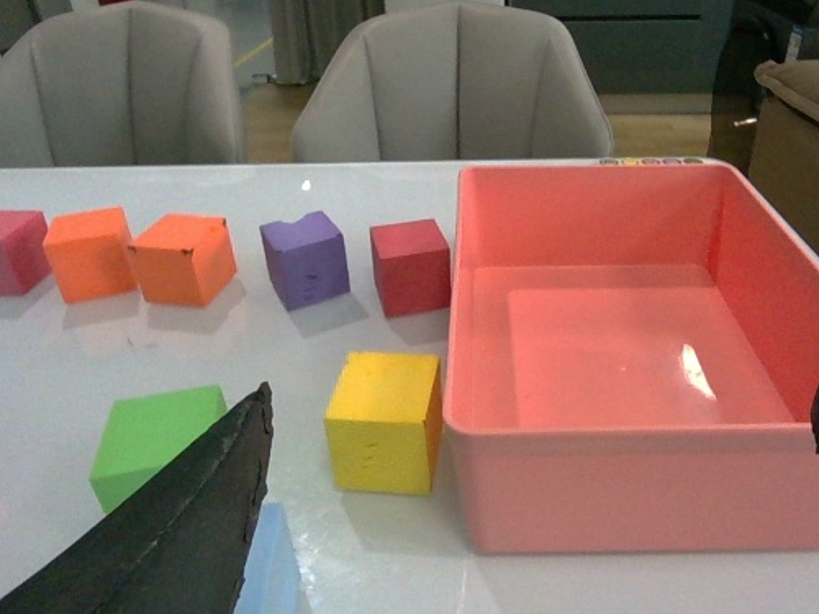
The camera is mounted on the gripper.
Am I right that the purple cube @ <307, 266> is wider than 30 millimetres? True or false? true
